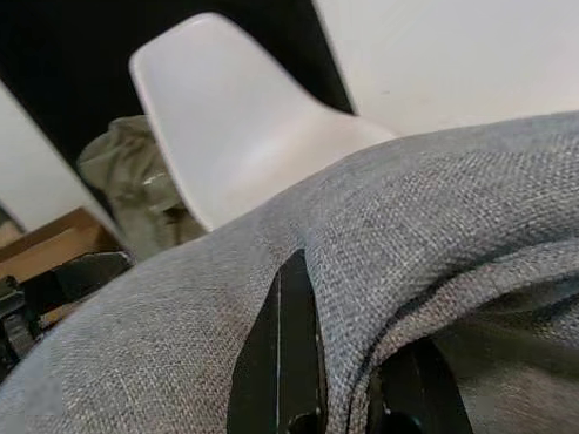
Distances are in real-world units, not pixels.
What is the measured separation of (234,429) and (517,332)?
0.211 feet

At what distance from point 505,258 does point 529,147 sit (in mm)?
22

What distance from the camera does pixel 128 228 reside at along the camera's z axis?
108.6 cm

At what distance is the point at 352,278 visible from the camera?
75 millimetres

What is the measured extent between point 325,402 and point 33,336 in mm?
187

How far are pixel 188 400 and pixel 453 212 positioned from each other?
56 mm

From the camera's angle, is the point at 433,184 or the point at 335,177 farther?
the point at 335,177

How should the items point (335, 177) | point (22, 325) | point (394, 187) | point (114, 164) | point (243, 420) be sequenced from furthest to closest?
point (114, 164)
point (22, 325)
point (335, 177)
point (394, 187)
point (243, 420)

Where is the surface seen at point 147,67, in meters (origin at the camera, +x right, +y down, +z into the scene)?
(-0.309, -0.326, 1.024)

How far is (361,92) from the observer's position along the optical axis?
1015 mm

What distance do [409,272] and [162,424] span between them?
0.160 ft

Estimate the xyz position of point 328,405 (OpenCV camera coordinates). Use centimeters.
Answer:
(0.6, 2.7, 6.9)

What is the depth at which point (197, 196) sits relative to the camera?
1002mm

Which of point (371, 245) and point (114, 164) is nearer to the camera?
point (371, 245)

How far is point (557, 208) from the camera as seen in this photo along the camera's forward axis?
0.072 meters

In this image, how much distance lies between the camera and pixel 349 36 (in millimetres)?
955

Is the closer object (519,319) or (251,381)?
(251,381)

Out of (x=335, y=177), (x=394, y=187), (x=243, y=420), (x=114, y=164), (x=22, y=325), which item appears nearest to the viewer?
(x=243, y=420)

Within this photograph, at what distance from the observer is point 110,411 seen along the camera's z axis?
0.084 metres

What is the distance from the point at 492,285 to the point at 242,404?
40mm

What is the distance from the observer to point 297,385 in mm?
68

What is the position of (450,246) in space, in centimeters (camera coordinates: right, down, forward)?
(2.4, 0.4, 7.0)

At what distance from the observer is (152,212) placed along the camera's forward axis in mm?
1052
